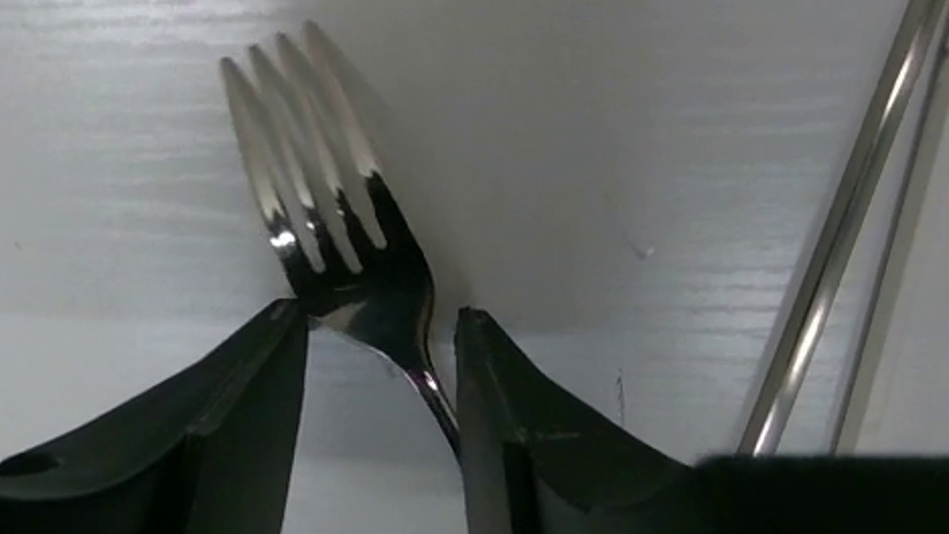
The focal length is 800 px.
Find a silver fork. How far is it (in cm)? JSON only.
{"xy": [341, 240], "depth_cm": 14.2}
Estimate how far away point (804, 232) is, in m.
0.141
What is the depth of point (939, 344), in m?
0.149
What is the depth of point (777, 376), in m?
0.153
